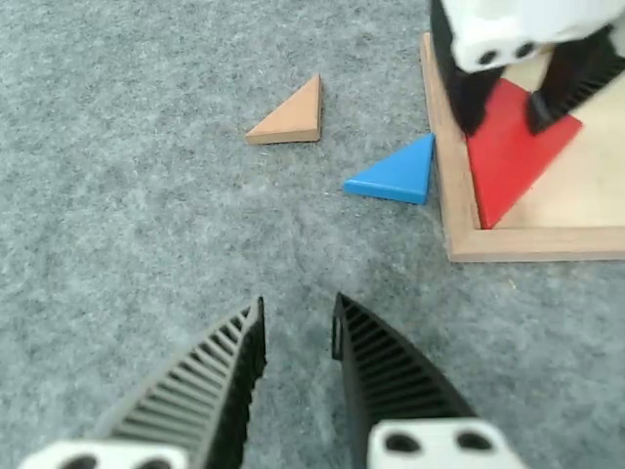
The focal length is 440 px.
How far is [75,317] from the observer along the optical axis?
0.181 meters

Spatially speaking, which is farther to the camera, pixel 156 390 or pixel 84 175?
pixel 84 175

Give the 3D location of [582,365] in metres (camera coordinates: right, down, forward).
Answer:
(0.097, 0.046, 0.157)

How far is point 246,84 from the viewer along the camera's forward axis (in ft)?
0.755

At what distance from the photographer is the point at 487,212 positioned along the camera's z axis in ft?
0.573

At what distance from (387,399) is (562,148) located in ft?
0.482

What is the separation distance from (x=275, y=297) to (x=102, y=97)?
149mm

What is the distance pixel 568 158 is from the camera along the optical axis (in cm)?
19.1

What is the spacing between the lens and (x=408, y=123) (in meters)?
0.210

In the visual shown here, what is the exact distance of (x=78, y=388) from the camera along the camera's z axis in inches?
6.61

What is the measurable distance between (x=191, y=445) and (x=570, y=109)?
0.588ft

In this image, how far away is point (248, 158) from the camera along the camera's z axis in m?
0.209

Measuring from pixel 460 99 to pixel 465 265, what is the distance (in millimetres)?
64

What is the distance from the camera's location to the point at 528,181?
178mm

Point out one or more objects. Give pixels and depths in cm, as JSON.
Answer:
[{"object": "square wooden tray", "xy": [547, 245], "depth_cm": 16.9}, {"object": "blue triangle", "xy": [395, 176], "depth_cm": 18.7}, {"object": "tan wooden triangle", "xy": [294, 121], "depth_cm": 20.3}]

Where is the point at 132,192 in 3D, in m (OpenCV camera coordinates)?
(-0.082, -0.020, 0.206)

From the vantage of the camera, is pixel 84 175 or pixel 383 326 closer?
pixel 383 326

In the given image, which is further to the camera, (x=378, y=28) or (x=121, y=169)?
(x=378, y=28)
